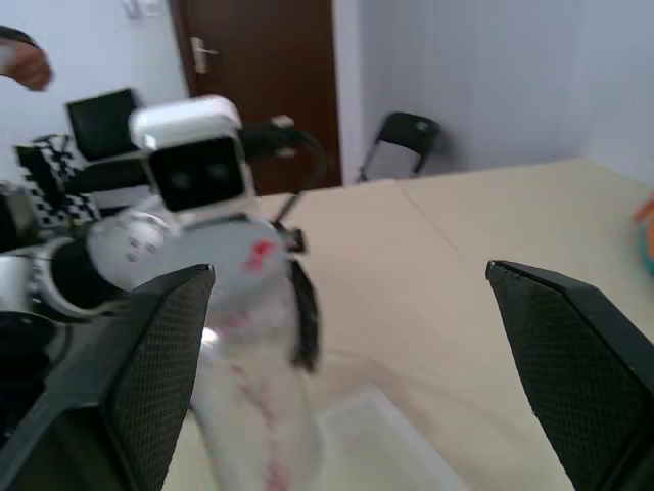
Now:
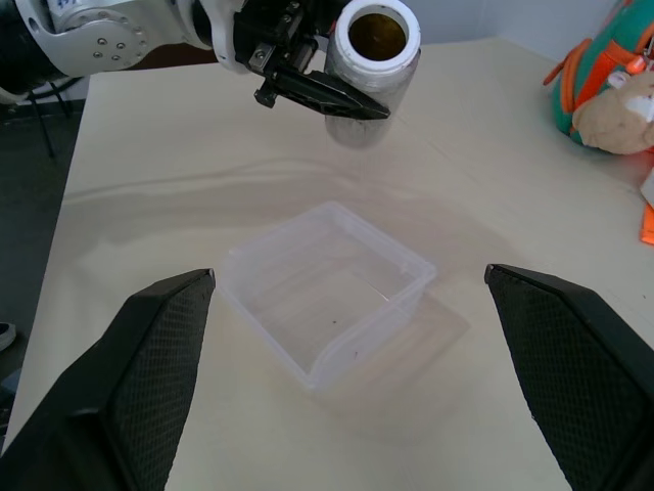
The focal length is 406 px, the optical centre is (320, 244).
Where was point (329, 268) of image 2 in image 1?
[378, 458]
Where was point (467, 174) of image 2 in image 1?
hidden
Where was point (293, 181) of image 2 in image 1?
[353, 340]
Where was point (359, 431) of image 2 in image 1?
out of view
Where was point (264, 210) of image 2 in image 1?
[319, 374]
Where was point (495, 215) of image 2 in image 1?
hidden
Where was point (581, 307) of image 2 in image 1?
on the gripper
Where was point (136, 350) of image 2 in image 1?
on the gripper
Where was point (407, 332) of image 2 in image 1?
out of view
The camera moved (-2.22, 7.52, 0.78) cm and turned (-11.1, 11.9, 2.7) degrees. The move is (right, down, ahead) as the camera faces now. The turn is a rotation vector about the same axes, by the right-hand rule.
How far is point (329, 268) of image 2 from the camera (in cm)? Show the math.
In image 1: (378, 458)
Lens distortion: small
Without the rotation = (378, 458) rotated by (11.1, -11.9, -2.7) degrees = (299, 363)
Parallax in y = 363 - 268 = 95 px
Pixels from centre = 363 - 244 = 119 px
Depth = (focal length * move down - pixels from centre * move ahead) / parallax = (406 * 7.52 - 119 * 0.78) / 95 = (3053.12 - 92.82) / 95 = 2960.3 / 95 = 31.2 cm
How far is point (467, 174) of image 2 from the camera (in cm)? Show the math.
In image 1: hidden, so can't triangulate
Estimated depth ≈ 41.0 cm
